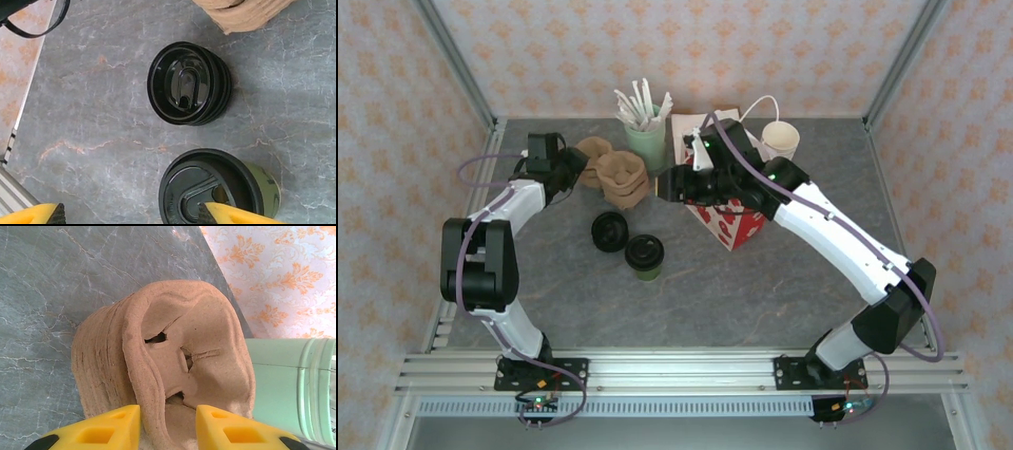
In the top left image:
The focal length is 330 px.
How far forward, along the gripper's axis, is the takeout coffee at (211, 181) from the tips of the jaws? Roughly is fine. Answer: 5 inches
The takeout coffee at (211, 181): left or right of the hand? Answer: right
